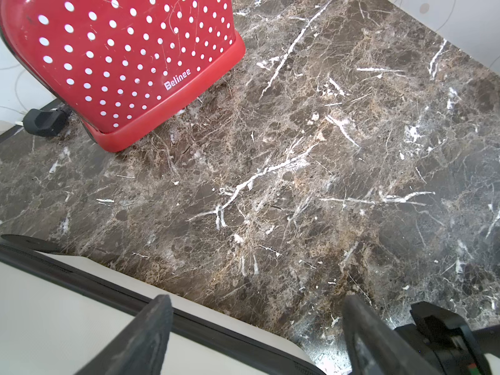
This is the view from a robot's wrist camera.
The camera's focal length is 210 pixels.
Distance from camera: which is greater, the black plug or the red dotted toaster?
The black plug
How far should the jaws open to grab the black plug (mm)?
Approximately 36 mm
